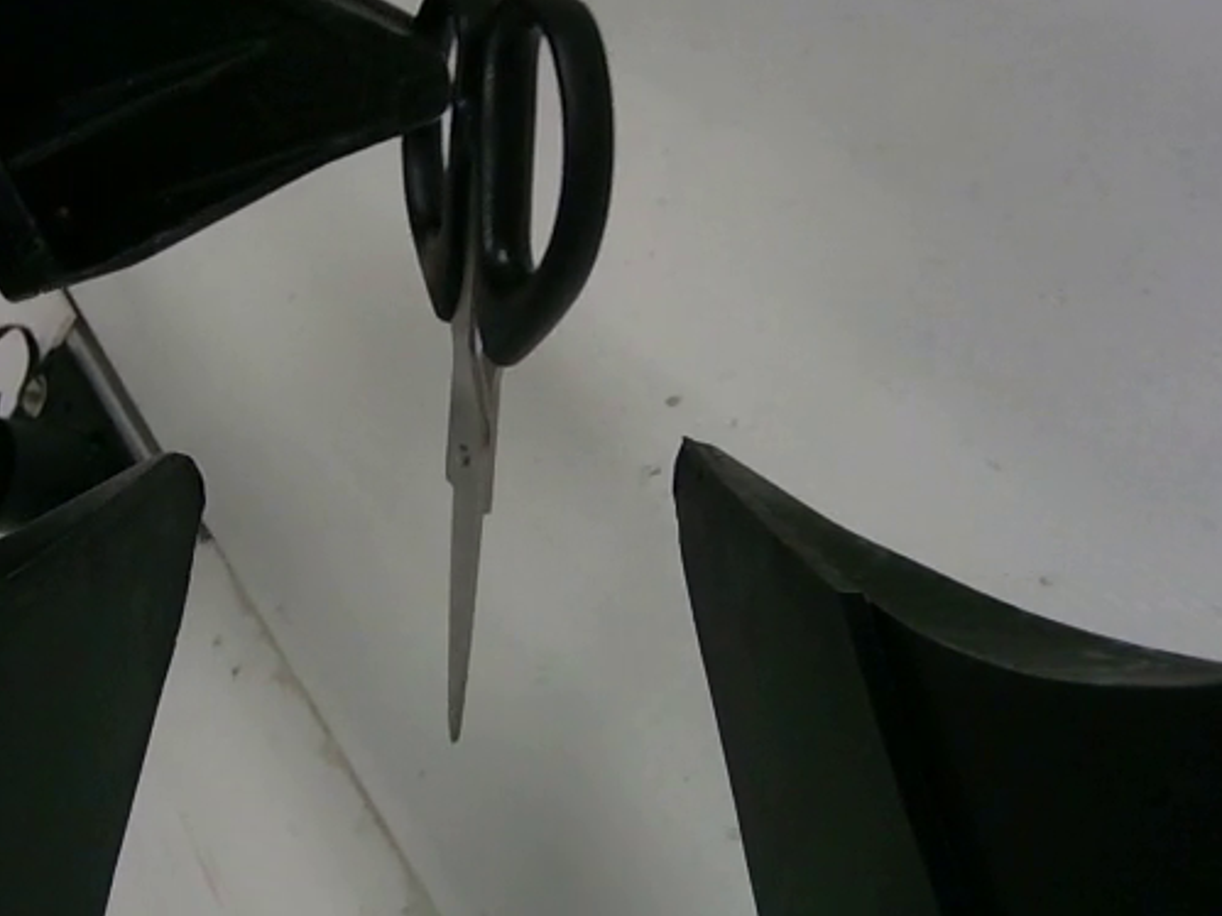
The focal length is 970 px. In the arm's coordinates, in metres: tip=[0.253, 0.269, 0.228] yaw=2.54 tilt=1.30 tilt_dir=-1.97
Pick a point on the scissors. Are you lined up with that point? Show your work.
Scissors: at (500, 300)
Where the gripper would land if it went straight down: (838, 586)
Error right in the image ≈ 0.010 m (measured in the arm's xy plane; from this camera angle, the point appears left of the landing spot)
Error up in the image ≈ 0.028 m
Image right, in the arm's axes = (cos(yaw), sin(yaw)) = (cos(2.54), sin(2.54)) = (-0.824, 0.566)
Image up, in the arm's axes = (-sin(yaw), cos(yaw)) = (-0.566, -0.824)
Move = error right × image right + error up × image up = 0.010 × (-0.824, 0.566) + 0.028 × (-0.566, -0.824) = (-0.024, -0.017) m
Target = tip + move = (0.253, 0.269) + (-0.024, -0.017) = (0.229, 0.252) m
Distance to move = √((-0.024)² + (-0.017)²) = 0.029 m
Lined up (within 0.02 m)? 0.029 ≥ 0.02, so no
